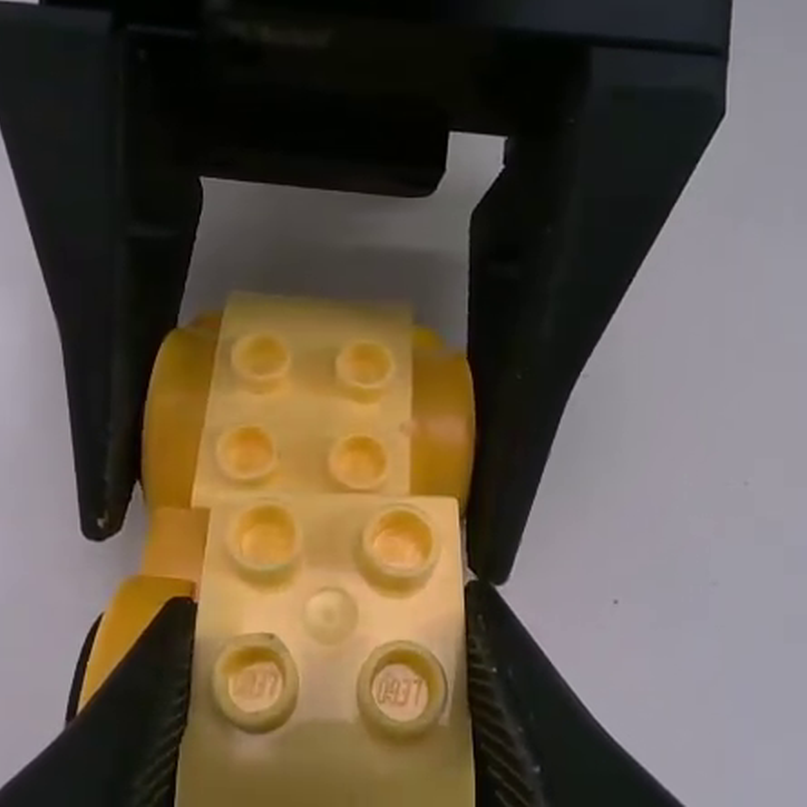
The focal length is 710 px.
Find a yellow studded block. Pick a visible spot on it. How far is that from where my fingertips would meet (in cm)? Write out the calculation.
Where the fingertips would meet: at (309, 635), depth ≈ 9.5 cm
Yellow studded block: at (329, 697), depth ≈ 8.0 cm
Forward = object depth - fingertip depth = 8.0 - 9.5 = -1.5 cm
Right of the fingertips ≈ 0.2 cm
Down from the fingertips ≈ 0.2 cm
Distance = sqrt(forward^2 + right^2 + down^2) = sqrt((-1.5)^2 + 0.2^2 + 0.2^2) = 1.5 cm
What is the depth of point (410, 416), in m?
0.10
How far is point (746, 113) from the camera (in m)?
0.20
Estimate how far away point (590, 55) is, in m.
0.09
